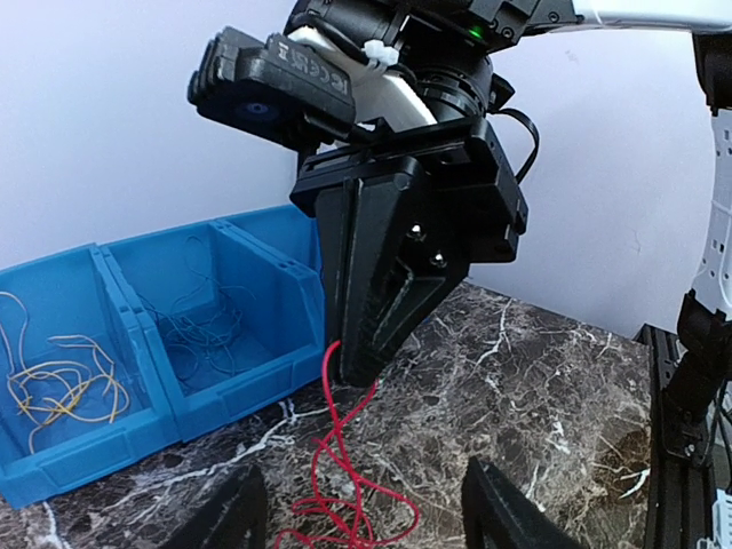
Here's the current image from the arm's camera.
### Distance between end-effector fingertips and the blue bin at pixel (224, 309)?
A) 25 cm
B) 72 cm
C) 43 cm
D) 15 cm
C

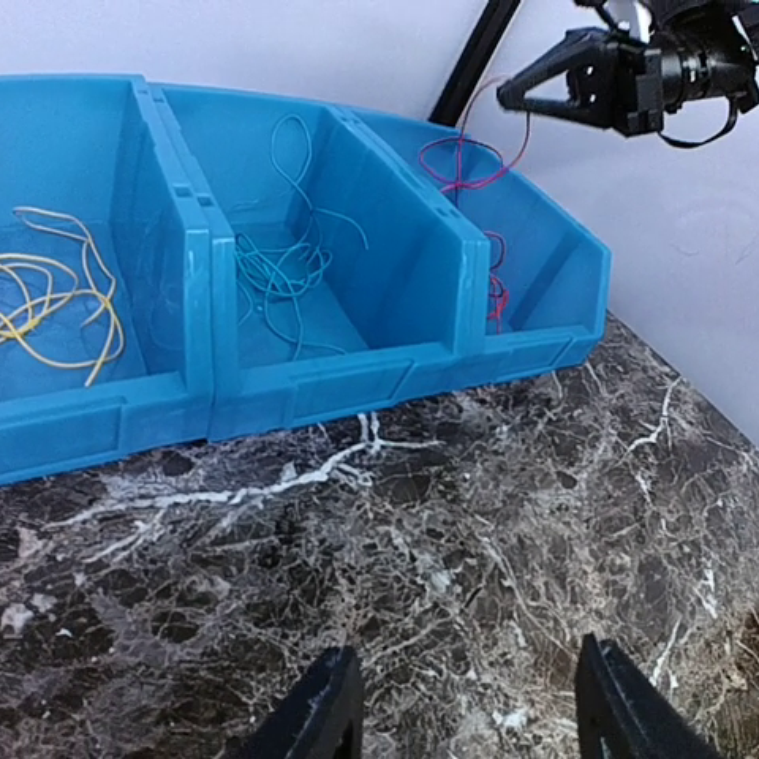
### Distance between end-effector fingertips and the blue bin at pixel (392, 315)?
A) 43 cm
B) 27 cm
B

